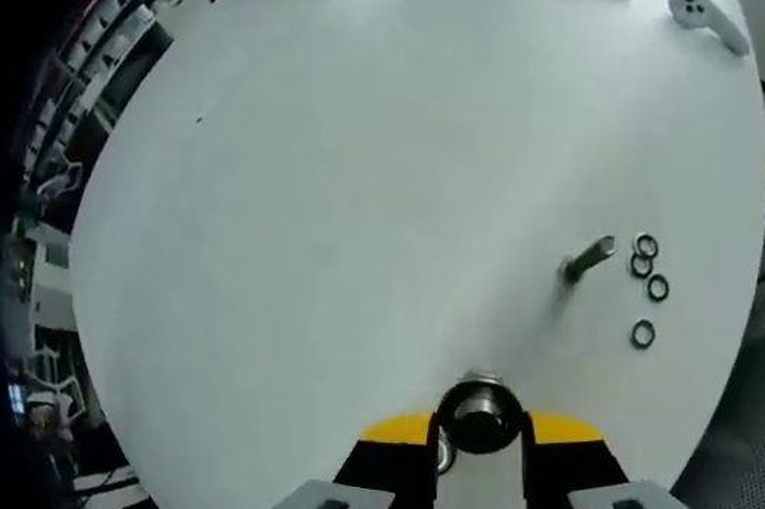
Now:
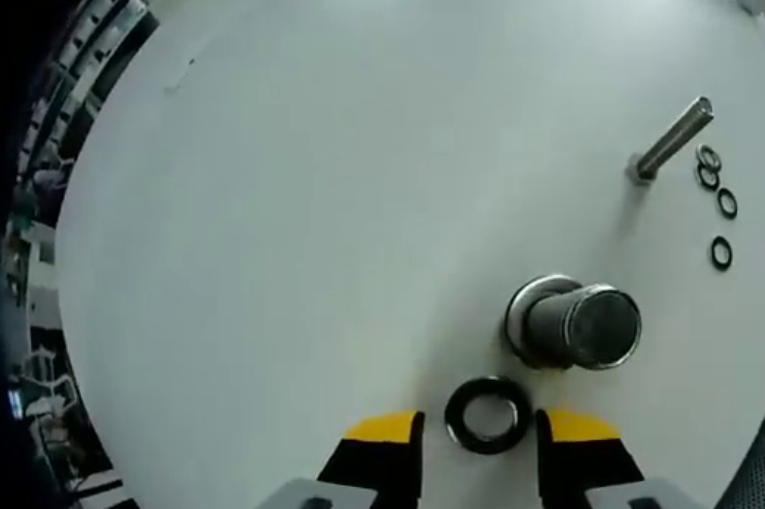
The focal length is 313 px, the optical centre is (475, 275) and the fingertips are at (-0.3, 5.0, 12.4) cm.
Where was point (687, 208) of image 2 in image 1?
[614, 297]
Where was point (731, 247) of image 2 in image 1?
[655, 328]
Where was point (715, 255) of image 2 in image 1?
[636, 337]
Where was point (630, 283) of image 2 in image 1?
[550, 364]
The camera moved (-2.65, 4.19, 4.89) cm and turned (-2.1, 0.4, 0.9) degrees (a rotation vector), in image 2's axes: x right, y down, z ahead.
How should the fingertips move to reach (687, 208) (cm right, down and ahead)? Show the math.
Match in image 1: (614, 297)
Lens distortion: too large to triangulate
Depth by eye ≈ 13.5 cm
Right of the camera ≈ 11.3 cm
Down from the camera ≈ -3.5 cm
Offset = (right, down, depth) − fingertips = (11.3, -3.5, 13.5) − (-0.3, 5.0, 12.4) = (11.6, -8.5, 1.1) cm
Would the fingertips close on that exact spot? no
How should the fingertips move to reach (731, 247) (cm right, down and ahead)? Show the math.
Match in image 1: (655, 328)
Lens distortion: too large to triangulate
Depth by eye ≈ 13.2 cm
Right of the camera ≈ 14.5 cm
Down from the camera ≈ -1.5 cm
Offset = (right, down, depth) − fingertips = (14.5, -1.5, 13.2) − (-0.3, 5.0, 12.4) = (14.8, -6.5, 0.8) cm
Would the fingertips close on that exact spot? no
